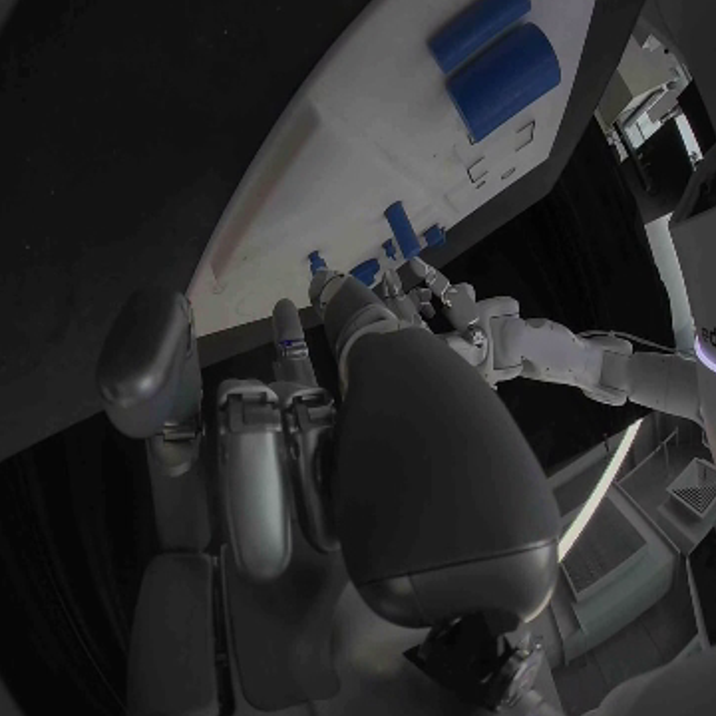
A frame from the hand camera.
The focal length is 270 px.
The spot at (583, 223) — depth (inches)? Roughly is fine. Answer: About 41 inches
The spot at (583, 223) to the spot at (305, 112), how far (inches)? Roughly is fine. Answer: About 64 inches
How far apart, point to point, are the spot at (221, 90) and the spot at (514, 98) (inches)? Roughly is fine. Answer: About 5 inches
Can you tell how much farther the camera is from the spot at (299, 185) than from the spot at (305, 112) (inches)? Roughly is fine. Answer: About 1 inch
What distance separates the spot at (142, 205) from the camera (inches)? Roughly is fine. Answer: About 3 inches
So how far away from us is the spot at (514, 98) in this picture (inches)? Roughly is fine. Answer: About 4 inches
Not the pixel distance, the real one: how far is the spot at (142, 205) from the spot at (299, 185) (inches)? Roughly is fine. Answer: About 3 inches
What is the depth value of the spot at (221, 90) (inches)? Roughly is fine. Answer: About 3 inches
